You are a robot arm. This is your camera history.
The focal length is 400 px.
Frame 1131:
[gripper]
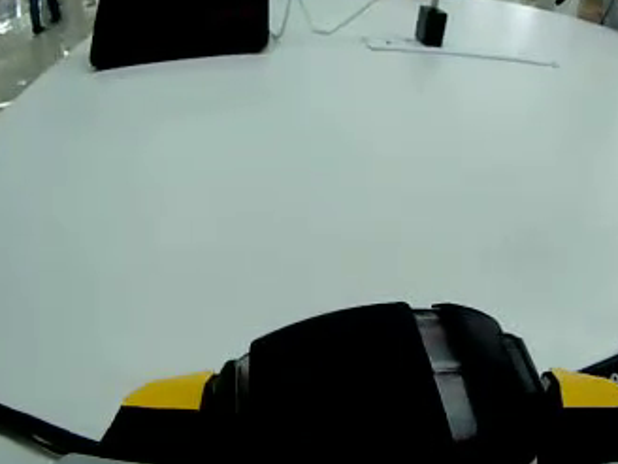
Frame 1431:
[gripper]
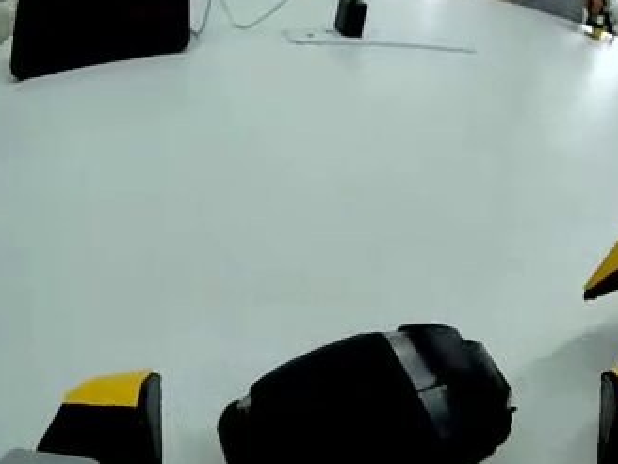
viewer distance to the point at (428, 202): 27.6 cm
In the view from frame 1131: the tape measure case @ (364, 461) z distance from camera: 6.5 cm
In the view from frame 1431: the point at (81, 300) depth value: 19.3 cm
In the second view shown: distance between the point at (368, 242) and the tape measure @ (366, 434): 17.1 cm
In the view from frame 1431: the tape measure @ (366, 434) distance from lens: 7.9 cm
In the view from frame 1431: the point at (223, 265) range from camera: 22.3 cm
